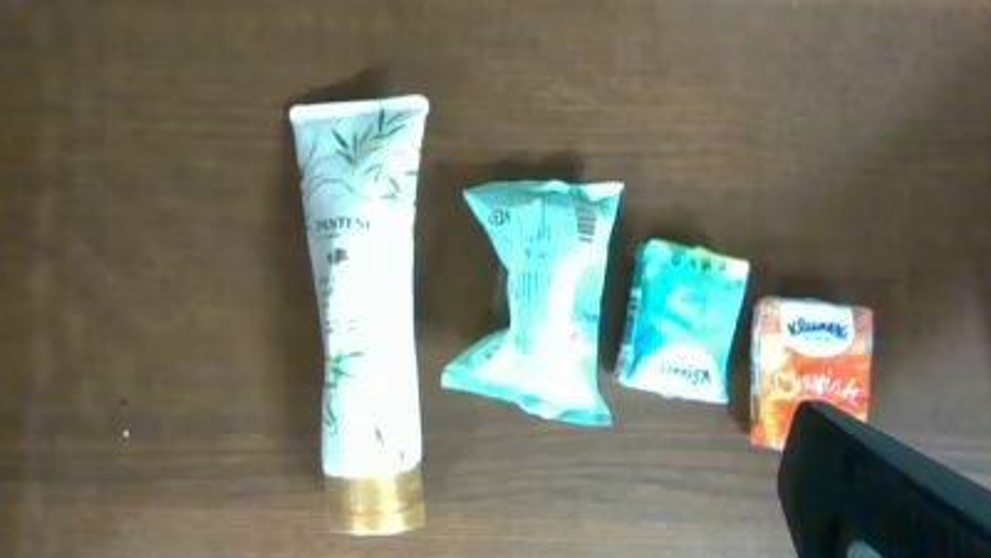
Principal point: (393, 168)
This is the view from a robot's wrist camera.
Prompt: pos of the teal pouch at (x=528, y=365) relative to cam, x forward, y right, z down, in centimetres
Response: [38.3, 6.5, 9.4]

